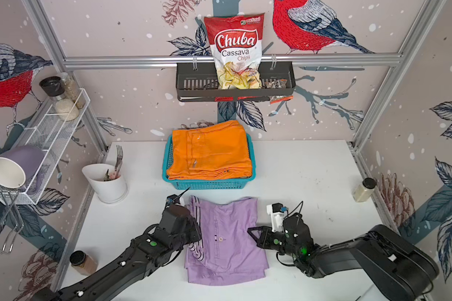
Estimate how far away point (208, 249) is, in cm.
86.0
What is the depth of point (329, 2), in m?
0.841
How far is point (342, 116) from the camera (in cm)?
120.1
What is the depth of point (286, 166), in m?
1.174
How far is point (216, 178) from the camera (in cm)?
97.1
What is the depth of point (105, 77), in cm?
102.5
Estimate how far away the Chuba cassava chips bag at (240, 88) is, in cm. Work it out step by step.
Real size ~ 13.9 cm
Endpoints: (219, 88), (261, 88)
Size in the image = 261 - 219 = 42 px
Focal length ~ 270 px
Depth = focal length * real size / size in the image = 270 * 13.9 / 42 = 89.4 cm
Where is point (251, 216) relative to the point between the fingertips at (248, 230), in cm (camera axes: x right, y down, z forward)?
1.2, -4.3, 1.8
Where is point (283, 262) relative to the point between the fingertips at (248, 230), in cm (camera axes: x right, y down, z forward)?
9.1, 6.9, -11.1
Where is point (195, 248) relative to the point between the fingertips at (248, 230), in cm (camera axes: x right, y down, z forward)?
-17.2, 3.2, -10.5
